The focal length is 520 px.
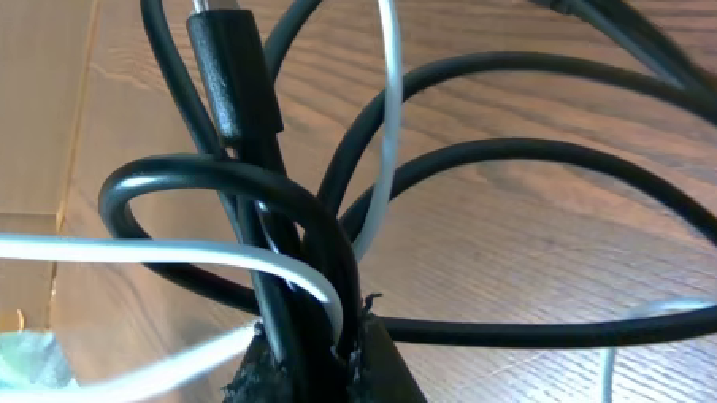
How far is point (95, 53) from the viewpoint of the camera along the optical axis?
761 mm

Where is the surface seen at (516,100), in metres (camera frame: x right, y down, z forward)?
(0.076, -0.049, 0.258)

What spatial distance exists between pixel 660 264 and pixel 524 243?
2.21 inches

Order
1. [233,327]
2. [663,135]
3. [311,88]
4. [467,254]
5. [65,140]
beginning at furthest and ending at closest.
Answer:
1. [65,140]
2. [233,327]
3. [311,88]
4. [467,254]
5. [663,135]

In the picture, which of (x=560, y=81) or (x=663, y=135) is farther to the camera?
(x=560, y=81)

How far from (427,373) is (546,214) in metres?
0.109

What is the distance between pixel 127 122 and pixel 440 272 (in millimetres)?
510

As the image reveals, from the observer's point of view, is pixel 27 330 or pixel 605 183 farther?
pixel 27 330

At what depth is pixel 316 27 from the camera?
371 millimetres

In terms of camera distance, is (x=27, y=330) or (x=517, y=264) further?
(x=27, y=330)

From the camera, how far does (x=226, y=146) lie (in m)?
0.085

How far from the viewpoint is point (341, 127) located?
1.135 feet

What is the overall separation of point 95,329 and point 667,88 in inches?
27.92

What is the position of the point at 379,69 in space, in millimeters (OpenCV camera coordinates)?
(13, -84, 325)

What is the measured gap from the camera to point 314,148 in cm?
36.6

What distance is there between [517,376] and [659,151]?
11.7 centimetres

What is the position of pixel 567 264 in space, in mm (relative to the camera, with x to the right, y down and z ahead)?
(91, 27, 238)

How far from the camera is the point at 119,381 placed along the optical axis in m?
0.595

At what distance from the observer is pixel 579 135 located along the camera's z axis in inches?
9.29

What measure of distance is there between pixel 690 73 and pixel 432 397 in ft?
0.635

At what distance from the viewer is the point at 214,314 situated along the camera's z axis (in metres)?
0.453

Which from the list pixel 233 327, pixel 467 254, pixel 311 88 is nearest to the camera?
pixel 467 254

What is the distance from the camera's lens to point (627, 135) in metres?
0.223
